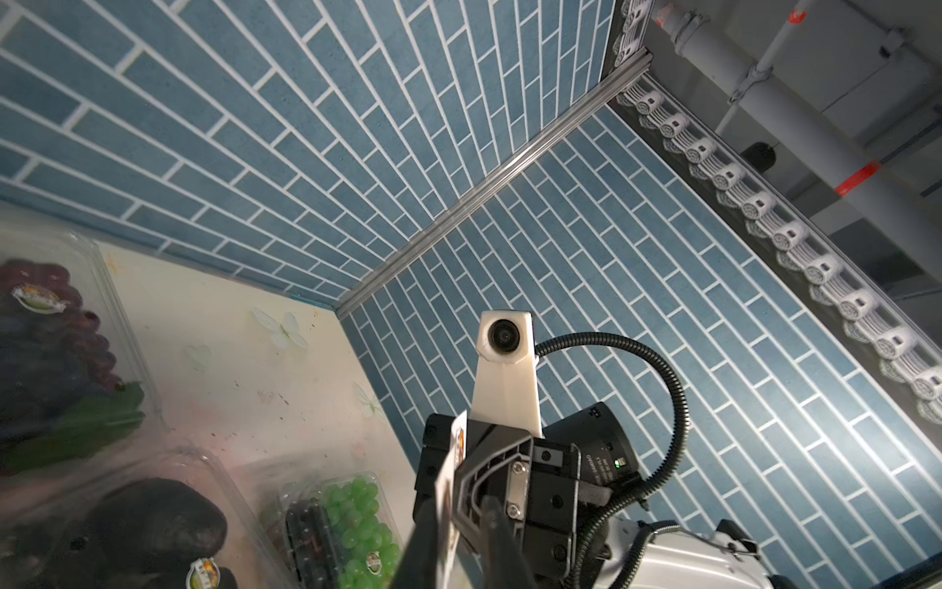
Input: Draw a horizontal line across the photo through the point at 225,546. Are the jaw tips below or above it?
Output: Above
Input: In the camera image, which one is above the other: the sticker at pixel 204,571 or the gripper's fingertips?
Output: The gripper's fingertips
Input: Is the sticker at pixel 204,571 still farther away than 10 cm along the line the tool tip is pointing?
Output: No
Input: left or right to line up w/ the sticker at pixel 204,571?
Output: left
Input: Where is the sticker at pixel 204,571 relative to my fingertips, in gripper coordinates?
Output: Left by 17.9 cm, down by 16.5 cm, forward by 6.8 cm
